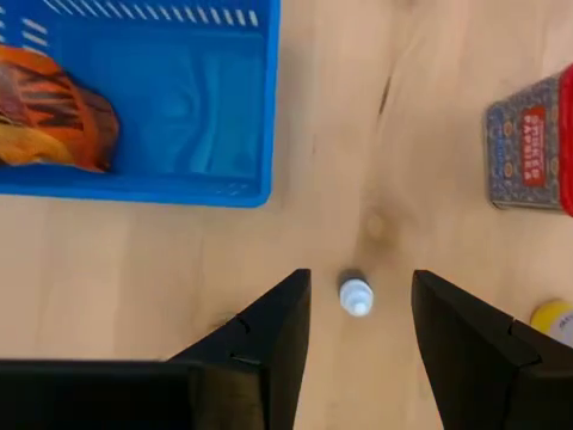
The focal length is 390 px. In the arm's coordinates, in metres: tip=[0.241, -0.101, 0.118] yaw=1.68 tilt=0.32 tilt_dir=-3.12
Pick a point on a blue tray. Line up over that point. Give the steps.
Blue tray: at (173, 57)
Spot straight below the gripper: (335, 243)
Error right in the picture ≈ -0.096 m
Error up in the picture ≈ 0.111 m
Picture right, in the arm's axes = (cos(yaw), sin(yaw)) = (cos(1.68), sin(1.68)) = (-0.109, 0.994)
Picture up, in the arm's axes = (-sin(yaw), cos(yaw)) = (-0.994, -0.109)
Move = error right × picture right + error up × picture up = -0.096 × (-0.109, 0.994) + 0.111 × (-0.994, -0.109) = (-0.100, -0.108) m
Goal = tip + move = (0.241, -0.101) + (-0.100, -0.108) = (0.141, -0.209) m
Distance to move = √((-0.100)² + (-0.108)²) = 0.147 m
Lined up before the move (within 0.02 m)? 0.147 ≥ 0.02, so no
